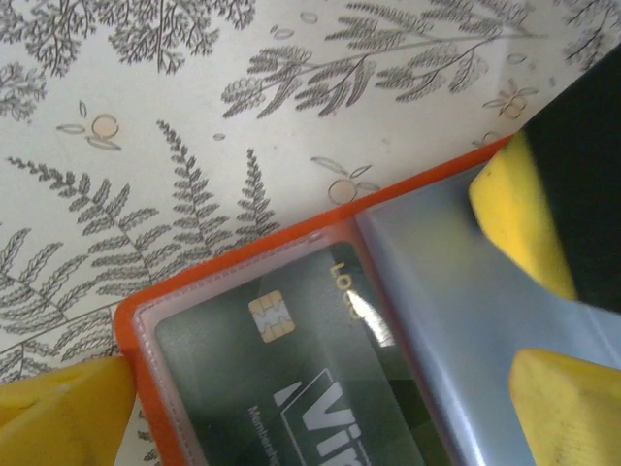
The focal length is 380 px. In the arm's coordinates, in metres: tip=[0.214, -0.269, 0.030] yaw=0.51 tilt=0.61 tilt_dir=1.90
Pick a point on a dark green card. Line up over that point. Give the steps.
Dark green card: at (289, 371)
Where the gripper would land: (320, 371)
Offset right in the image ≈ -0.008 m
Offset up in the image ≈ 0.001 m
Image right, in the arm's axes = (cos(yaw), sin(yaw)) = (cos(0.51), sin(0.51)) = (0.873, 0.488)
Image up, in the arm's axes = (-sin(yaw), cos(yaw)) = (-0.488, 0.873)
Move = offset right × image right + offset up × image up = -0.008 × (0.873, 0.488) + 0.001 × (-0.488, 0.873) = (-0.007, -0.003) m
Target = tip + move = (0.214, -0.269) + (-0.007, -0.003) = (0.207, -0.272) m
Length of the move = √((-0.007)² + (-0.003)²) = 0.008 m
Already lined up (within 0.02 m)? 0.008 < 0.02, so yes
